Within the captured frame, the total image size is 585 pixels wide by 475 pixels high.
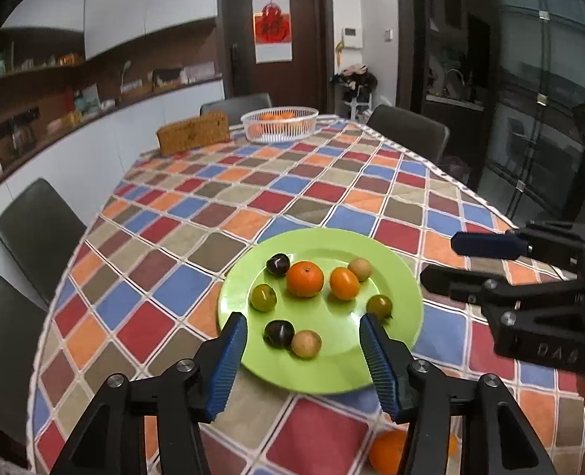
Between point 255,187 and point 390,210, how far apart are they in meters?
0.26

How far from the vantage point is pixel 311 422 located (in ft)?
0.55

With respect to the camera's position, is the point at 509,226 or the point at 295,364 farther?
the point at 509,226

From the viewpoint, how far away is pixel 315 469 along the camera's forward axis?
0.440 feet

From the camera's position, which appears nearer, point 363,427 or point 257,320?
point 363,427

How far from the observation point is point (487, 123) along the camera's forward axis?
99.0 centimetres

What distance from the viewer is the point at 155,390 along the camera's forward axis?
0.07 meters

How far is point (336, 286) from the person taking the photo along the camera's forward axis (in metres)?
0.26

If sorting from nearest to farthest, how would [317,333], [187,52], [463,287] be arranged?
1. [463,287]
2. [317,333]
3. [187,52]

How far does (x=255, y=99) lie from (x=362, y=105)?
1192mm

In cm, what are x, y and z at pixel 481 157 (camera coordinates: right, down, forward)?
(109.1, -49.0, 111.5)

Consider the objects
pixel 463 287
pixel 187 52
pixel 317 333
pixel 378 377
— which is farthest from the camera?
pixel 187 52

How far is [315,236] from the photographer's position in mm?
337

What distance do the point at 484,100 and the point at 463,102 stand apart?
25.98 inches

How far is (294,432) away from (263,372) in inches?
2.36

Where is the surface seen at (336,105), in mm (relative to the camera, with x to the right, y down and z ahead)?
(388, -1230, 2077)

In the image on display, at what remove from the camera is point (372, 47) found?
1632 mm

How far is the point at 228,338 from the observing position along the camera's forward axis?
0.10 m

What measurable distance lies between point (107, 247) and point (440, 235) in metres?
0.59

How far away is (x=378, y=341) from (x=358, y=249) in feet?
0.74

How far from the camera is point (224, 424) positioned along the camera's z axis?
16.9 cm

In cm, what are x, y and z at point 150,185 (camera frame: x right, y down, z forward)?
(-37.8, -14.2, 58.5)

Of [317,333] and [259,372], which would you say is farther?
[317,333]
